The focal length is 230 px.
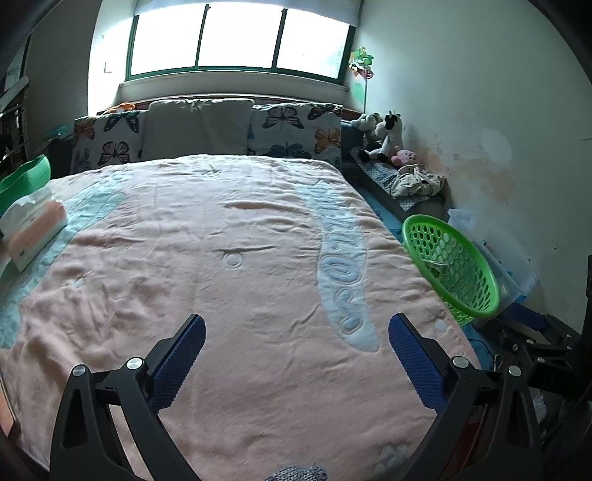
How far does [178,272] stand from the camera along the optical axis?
0.251 meters

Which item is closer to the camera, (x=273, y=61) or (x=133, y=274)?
(x=133, y=274)

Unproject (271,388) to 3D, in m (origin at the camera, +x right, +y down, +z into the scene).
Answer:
(-0.021, 0.120, 0.173)

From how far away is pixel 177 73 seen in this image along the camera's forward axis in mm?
1243

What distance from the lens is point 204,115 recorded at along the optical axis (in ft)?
3.096

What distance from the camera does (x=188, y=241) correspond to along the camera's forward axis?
29.4cm

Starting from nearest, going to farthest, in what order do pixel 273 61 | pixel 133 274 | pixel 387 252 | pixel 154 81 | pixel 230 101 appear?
pixel 133 274 < pixel 387 252 < pixel 230 101 < pixel 154 81 < pixel 273 61

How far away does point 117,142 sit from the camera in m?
0.816

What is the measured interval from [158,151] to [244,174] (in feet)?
2.714

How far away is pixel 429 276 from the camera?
0.311 meters

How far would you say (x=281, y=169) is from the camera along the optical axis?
53.6cm

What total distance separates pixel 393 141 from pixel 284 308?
1328mm

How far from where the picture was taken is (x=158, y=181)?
0.415 m

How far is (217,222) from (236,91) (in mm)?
1772

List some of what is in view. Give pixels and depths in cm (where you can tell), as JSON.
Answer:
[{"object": "bed", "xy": [229, 266], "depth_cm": 27.5}, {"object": "window", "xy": [242, 39]}]

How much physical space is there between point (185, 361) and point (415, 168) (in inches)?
50.81

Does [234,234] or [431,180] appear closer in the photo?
[234,234]

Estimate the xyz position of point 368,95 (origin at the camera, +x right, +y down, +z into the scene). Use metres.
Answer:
(0.577, -1.227, 1.416)
